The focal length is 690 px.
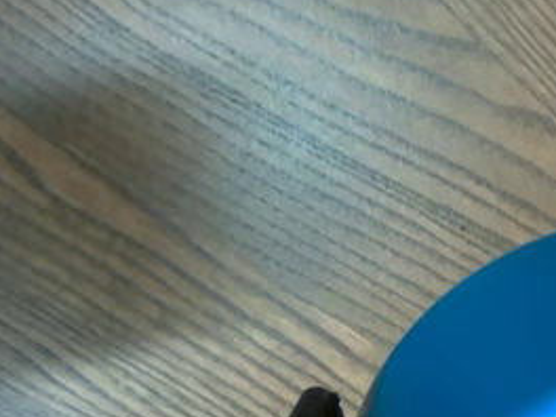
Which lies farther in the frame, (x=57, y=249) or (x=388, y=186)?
(x=388, y=186)

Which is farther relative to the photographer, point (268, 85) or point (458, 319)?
point (268, 85)

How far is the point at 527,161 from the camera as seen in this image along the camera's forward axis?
0.271 meters

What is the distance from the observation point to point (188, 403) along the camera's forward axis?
9.42 inches

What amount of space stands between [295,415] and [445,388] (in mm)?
20

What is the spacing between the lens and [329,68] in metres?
0.237

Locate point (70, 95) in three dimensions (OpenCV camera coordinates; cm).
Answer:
(-6.1, -3.4, 21.2)

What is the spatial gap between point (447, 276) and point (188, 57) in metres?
0.129

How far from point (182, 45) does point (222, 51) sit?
0.042ft

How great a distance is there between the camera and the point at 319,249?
246 mm

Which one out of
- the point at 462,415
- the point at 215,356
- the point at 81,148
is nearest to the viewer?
the point at 462,415

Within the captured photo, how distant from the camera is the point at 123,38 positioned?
0.214 metres

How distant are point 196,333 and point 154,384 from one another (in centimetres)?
2.1

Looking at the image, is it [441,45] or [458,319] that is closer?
[458,319]

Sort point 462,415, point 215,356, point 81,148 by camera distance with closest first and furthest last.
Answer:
1. point 462,415
2. point 81,148
3. point 215,356

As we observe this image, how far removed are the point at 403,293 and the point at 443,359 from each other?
18.1cm

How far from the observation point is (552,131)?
273 millimetres

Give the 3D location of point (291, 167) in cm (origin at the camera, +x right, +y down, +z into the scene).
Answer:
(0.5, -1.4, 23.8)

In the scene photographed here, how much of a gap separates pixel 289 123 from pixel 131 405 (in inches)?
4.19

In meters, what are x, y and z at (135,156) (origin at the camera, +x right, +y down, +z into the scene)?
(-0.043, -0.016, 0.221)

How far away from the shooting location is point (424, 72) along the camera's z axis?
0.818ft

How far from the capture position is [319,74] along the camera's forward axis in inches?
9.29

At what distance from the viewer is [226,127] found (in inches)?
9.00
